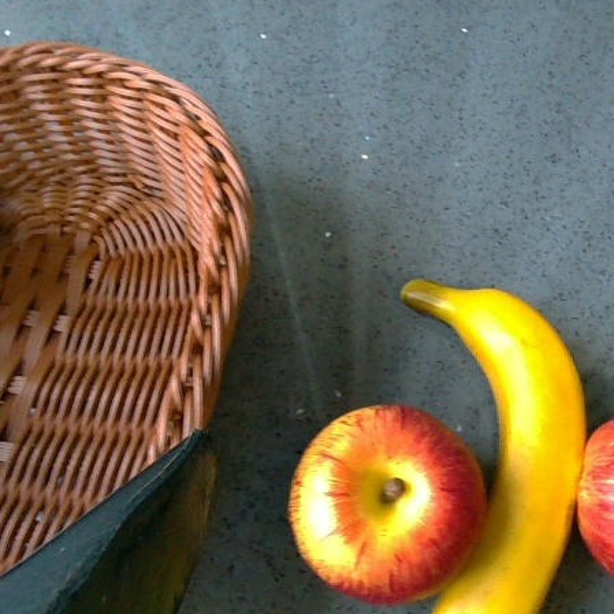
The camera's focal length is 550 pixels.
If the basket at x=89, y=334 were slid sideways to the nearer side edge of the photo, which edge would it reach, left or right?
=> left
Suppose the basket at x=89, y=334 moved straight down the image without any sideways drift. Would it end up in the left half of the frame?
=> yes
